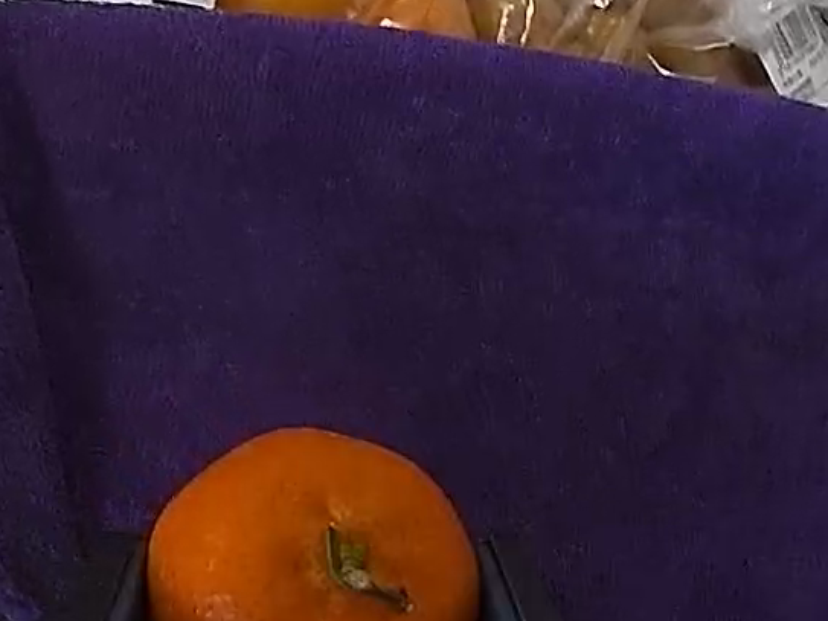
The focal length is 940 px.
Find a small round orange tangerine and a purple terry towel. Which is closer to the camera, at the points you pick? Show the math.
Small round orange tangerine: at (313, 572), depth ~ 10.0 cm
Purple terry towel: at (787, 380), depth ~ 18.3 cm
Depths: 10.0 < 18.3
Answer: small round orange tangerine
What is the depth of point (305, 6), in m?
0.184
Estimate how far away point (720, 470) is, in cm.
16.8
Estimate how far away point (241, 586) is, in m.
0.100
